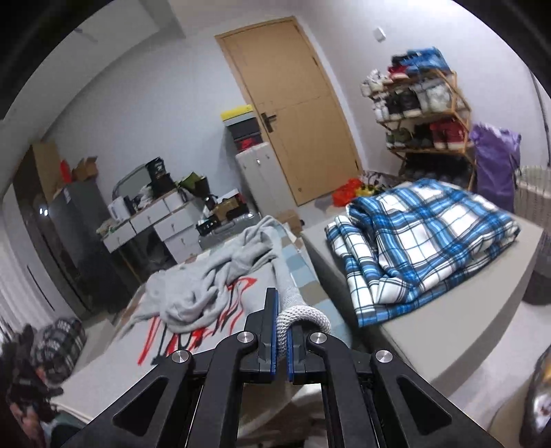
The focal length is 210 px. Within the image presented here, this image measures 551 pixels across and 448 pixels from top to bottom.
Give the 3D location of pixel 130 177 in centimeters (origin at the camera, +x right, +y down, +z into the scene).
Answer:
(-141.5, -56.8, 157.6)

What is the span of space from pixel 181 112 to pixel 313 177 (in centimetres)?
139.2

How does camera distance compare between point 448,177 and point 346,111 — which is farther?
point 346,111

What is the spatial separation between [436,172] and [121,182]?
8.154 ft

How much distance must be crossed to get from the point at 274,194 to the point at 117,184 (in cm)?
153.7

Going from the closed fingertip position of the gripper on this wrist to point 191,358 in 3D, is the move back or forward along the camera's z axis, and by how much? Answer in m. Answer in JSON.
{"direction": "back", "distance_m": 0.063}

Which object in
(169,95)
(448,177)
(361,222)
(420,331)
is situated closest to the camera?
(420,331)

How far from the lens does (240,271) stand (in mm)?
473

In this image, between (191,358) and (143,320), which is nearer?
(191,358)

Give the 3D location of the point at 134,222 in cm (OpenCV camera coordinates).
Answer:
(-113.8, -12.6, 137.4)

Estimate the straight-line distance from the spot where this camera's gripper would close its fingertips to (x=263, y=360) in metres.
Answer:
0.06

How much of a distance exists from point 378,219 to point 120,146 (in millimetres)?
2225

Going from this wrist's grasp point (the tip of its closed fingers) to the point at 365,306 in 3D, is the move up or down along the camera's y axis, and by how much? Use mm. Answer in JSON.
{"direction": "down", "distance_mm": 34}

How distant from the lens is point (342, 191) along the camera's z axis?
164.1 centimetres

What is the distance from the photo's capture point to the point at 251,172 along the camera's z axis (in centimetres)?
143.9

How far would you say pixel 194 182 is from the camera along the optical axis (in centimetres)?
152.2

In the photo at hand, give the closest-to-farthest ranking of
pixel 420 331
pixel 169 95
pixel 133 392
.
pixel 133 392, pixel 420 331, pixel 169 95

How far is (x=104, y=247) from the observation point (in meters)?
1.39

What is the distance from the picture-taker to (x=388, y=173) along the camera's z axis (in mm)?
1639

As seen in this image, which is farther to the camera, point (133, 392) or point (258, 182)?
point (258, 182)

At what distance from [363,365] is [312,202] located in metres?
2.00

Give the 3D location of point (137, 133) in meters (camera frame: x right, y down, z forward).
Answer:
(-1.335, -0.975, 1.471)

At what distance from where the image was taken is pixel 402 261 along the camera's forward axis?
0.726 feet

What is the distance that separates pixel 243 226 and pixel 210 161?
800mm

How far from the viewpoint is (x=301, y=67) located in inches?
59.81

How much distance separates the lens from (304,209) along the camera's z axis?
193.1cm

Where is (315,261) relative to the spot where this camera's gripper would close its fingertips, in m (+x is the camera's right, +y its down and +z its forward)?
(0.067, 0.008, 0.293)
